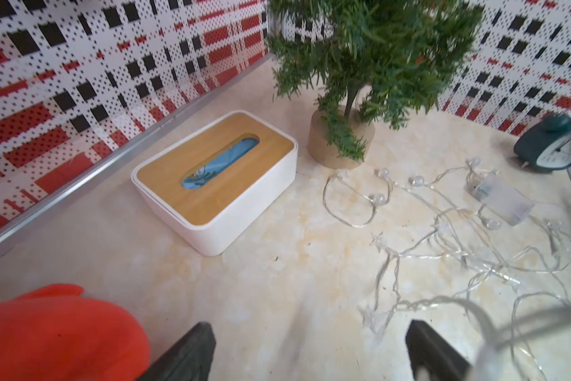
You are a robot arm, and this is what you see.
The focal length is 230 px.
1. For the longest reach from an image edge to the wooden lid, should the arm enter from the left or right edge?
Right.
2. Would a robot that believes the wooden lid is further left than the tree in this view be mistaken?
No.
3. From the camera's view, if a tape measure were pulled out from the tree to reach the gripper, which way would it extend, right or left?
Left.
